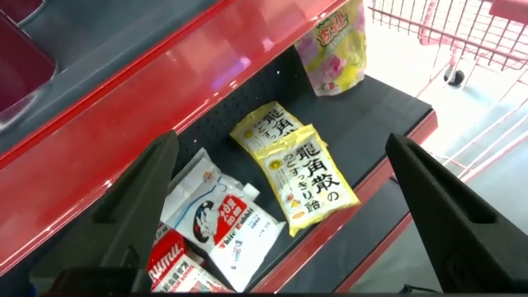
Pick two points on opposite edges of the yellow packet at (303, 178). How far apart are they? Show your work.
Real size ≈ 12.3 cm
Edge pixels: (275, 193), (334, 163)
Size in the image = √((334 - 275)² + (193 - 163)²) = 66 px
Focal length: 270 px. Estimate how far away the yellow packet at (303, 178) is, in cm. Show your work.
Depth = focal length · real size / size in the image = 270 · 12.3 / 66 = 50.3 cm
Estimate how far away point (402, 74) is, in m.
1.130
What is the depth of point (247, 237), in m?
0.474
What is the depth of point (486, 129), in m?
1.002
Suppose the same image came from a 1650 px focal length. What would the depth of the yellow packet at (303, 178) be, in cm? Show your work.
Depth = focal length · real size / size in the image = 1650 · 12.3 / 66 = 307.5 cm
